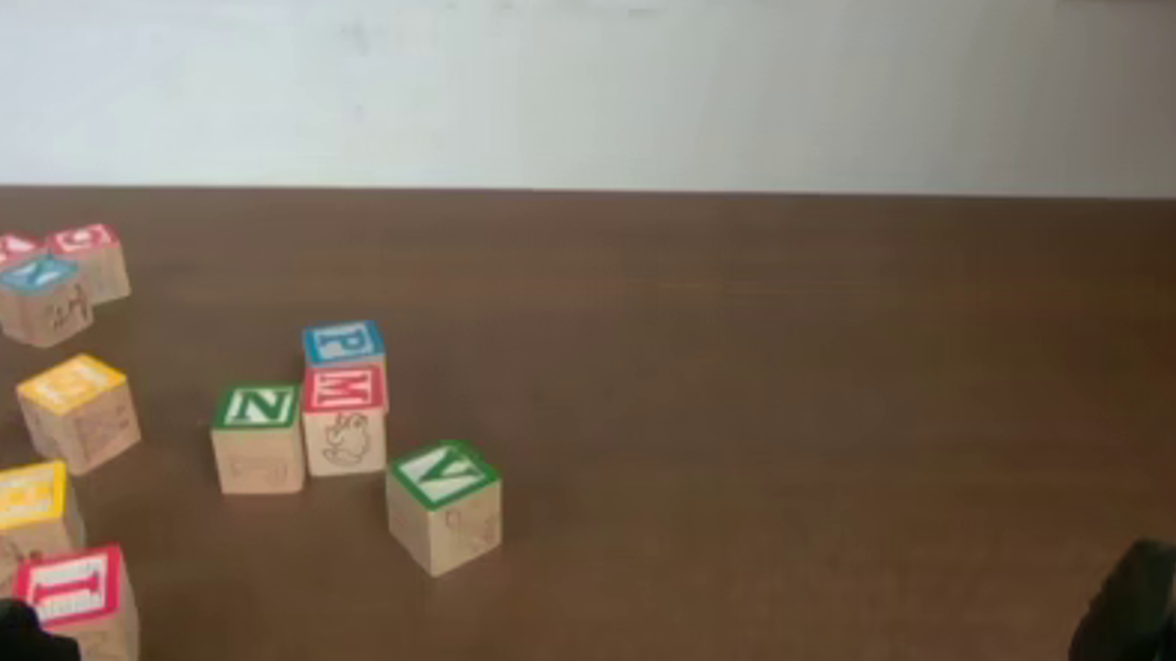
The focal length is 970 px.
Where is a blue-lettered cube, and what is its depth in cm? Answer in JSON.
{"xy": [37, 294], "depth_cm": 44.5}
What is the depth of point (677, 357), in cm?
45.8
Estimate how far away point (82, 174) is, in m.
0.62
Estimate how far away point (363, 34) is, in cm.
58.1
